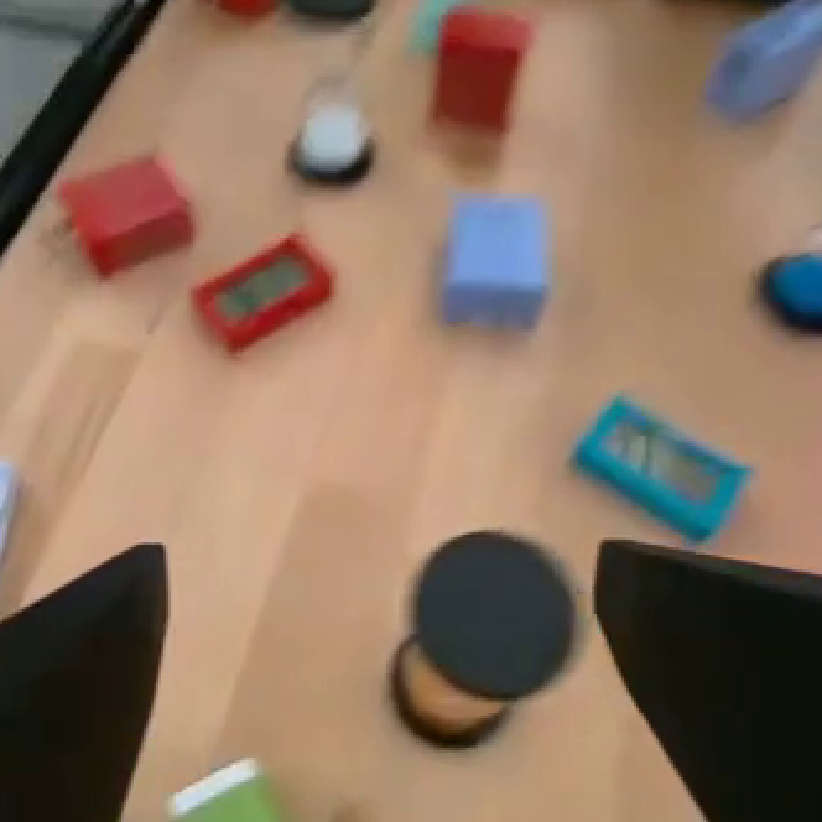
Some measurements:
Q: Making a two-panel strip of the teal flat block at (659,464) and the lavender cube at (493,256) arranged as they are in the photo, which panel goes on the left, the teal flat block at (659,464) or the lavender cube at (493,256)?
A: the lavender cube
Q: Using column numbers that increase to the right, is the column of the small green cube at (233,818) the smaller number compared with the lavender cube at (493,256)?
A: yes
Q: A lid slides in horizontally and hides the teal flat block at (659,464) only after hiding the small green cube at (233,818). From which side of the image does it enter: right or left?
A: left
